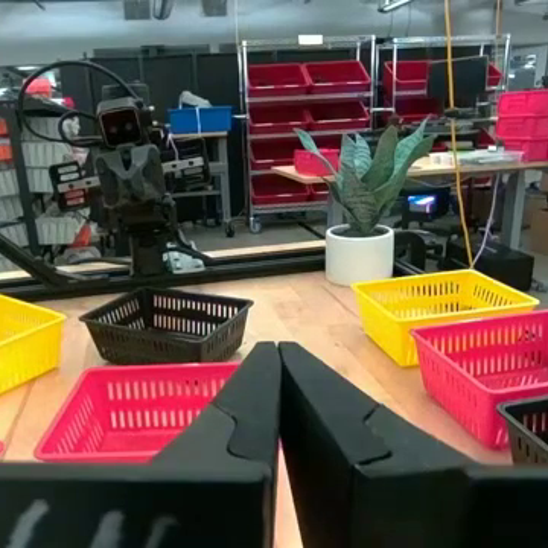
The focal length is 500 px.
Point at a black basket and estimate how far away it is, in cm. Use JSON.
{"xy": [152, 314], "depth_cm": 59.4}
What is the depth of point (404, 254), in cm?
79.2
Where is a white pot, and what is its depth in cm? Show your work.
Position in the image: (358, 256)
Edge pixels: (326, 254), (393, 254)
Size in pixels = 393 − 326 = 67 px
Real size ≈ 9.3 cm
Distance = focal length × real size / size in pixels = 500 × 9.3 / 67 = 69.4 cm
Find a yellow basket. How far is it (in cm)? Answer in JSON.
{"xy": [3, 358], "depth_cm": 46.2}
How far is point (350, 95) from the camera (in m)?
4.222
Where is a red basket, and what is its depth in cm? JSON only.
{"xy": [501, 358], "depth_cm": 44.7}
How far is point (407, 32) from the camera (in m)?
4.869
